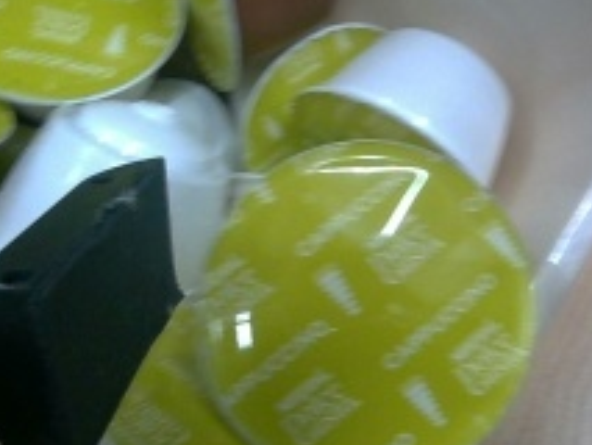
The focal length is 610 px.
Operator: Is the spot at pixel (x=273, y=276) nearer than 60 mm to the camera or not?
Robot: no
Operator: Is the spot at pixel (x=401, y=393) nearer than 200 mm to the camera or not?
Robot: yes
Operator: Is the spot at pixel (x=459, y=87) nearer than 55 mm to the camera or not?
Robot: no
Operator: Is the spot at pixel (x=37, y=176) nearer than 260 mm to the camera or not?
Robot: yes
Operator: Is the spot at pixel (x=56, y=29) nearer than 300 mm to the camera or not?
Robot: yes
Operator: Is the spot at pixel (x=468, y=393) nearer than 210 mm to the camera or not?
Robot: yes
